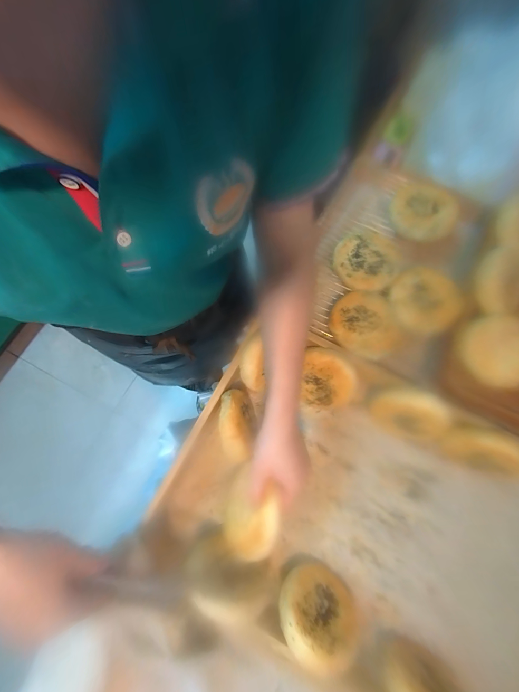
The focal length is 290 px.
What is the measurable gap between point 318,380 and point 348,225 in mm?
352

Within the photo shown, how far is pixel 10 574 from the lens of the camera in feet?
0.796

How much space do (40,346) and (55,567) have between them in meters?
1.336

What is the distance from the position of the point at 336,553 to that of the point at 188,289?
0.464m

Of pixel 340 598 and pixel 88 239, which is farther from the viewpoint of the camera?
pixel 340 598

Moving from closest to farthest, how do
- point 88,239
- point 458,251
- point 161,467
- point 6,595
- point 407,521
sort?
point 88,239 → point 6,595 → point 407,521 → point 458,251 → point 161,467

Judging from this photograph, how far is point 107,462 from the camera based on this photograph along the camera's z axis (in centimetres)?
123.5

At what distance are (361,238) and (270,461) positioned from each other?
414 millimetres

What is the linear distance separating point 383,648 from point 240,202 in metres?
0.613

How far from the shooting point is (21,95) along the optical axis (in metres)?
0.143

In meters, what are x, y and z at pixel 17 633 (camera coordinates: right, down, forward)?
(-0.191, 0.226, 0.230)

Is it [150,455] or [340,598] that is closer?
[340,598]

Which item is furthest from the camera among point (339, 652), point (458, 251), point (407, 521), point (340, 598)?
point (458, 251)

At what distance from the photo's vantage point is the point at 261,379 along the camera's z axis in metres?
0.455

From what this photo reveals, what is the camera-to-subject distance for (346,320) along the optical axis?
485mm

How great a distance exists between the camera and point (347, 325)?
0.481 m

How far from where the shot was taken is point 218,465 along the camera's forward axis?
0.497m

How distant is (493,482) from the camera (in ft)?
1.399

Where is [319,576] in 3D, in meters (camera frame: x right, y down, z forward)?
(0.087, 0.335, 0.426)

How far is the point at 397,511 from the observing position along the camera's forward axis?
46.4 cm

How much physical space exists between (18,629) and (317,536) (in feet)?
1.240

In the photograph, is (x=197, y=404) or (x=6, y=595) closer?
(x=6, y=595)

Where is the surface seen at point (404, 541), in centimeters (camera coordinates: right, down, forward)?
(22.9, 30.9, 46.1)
